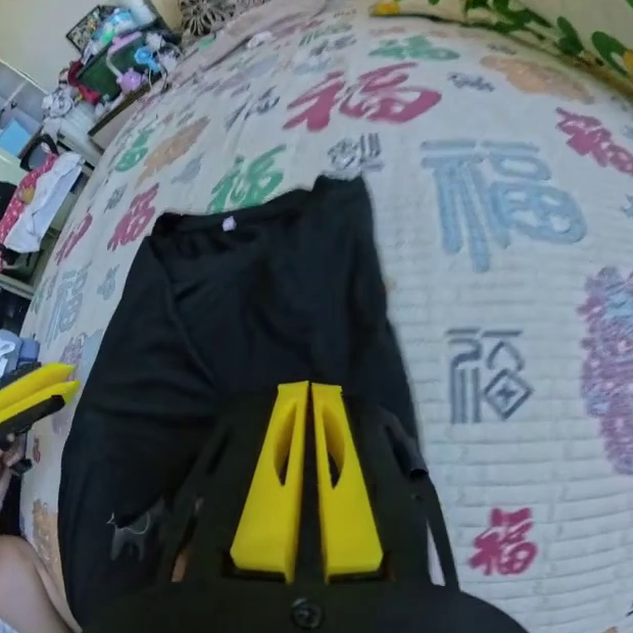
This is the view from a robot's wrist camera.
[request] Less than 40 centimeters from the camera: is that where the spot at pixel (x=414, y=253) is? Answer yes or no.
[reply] yes
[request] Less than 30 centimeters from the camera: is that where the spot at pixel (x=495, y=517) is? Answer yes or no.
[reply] yes
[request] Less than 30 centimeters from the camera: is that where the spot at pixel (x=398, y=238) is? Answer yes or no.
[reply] yes
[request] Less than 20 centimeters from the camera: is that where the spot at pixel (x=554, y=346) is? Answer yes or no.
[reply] yes
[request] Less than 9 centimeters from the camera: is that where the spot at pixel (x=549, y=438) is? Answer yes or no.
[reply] no
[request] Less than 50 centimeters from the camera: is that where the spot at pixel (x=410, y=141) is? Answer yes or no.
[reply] yes
